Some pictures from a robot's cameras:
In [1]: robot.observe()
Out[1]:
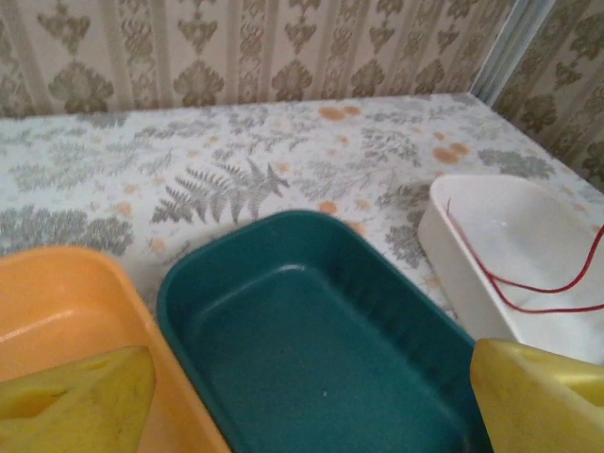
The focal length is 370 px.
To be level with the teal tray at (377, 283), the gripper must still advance 17 centimetres.
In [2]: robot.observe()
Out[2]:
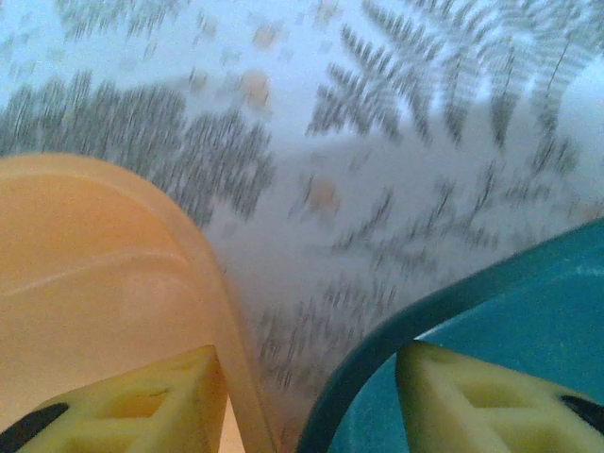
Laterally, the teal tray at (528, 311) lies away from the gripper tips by 8 centimetres right.
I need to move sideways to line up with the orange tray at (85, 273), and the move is 9 centimetres left.
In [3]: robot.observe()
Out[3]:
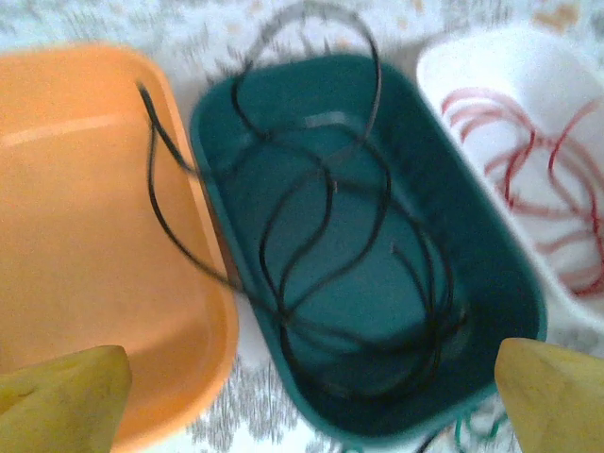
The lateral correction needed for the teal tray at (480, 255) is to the right.
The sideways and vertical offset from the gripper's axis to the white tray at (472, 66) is 15 centimetres right and 6 centimetres up.
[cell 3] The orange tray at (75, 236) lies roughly 23 centimetres from the fingertips.
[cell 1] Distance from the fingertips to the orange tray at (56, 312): 26 centimetres.
